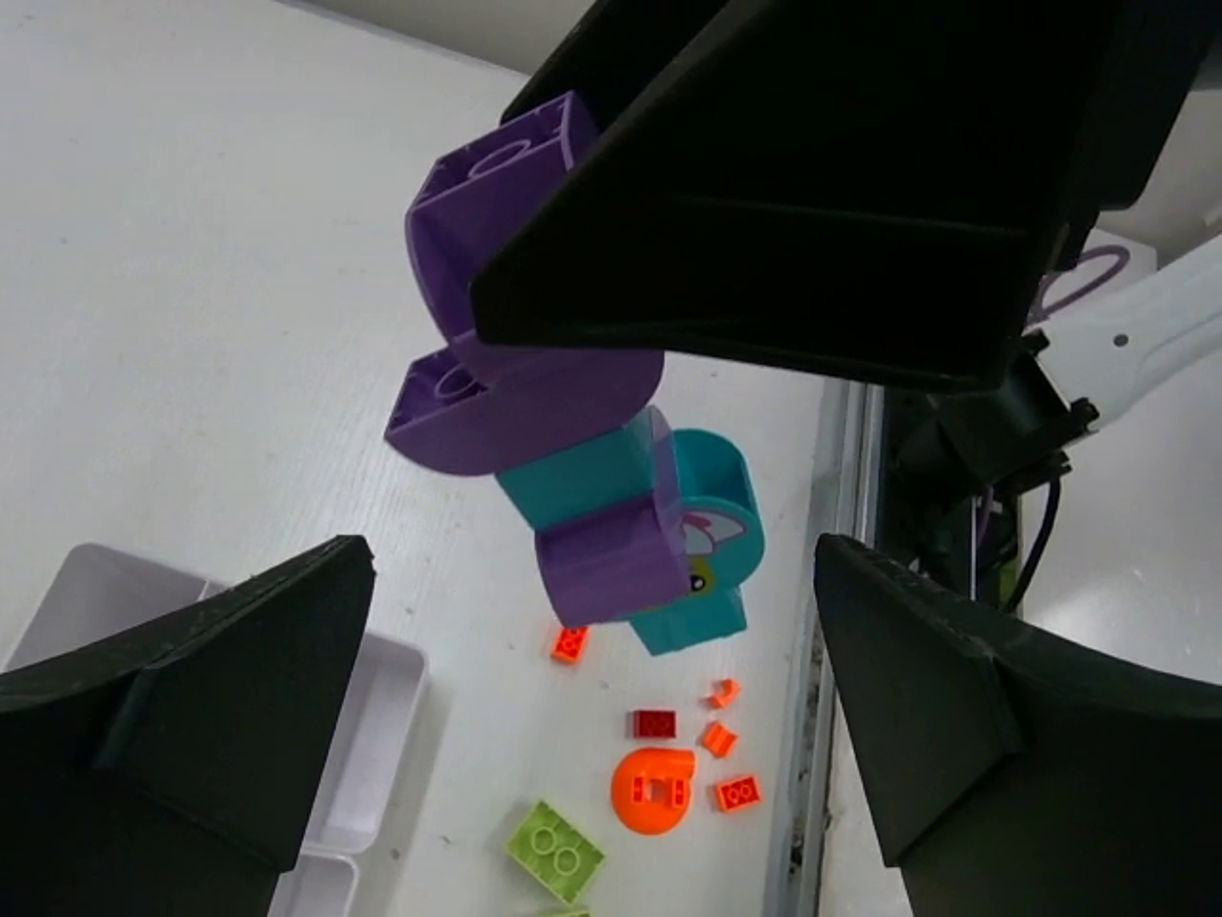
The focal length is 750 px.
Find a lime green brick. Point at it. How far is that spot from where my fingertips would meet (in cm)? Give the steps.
Where the fingertips would meet: at (587, 550), depth ≈ 14.9 cm
Lime green brick: at (548, 849), depth ≈ 39.2 cm
Forward = object depth - fingertip depth = 39.2 - 14.9 = 24.3 cm
Right of the fingertips ≈ -3.0 cm
Down from the fingertips ≈ 18.4 cm
Straight-line distance = √(forward² + right² + down²) = √(24.3² + (-3.0)² + 18.4²) = 30.6 cm
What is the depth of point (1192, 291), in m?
0.367
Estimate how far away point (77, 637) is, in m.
0.311
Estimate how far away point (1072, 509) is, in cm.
56.8
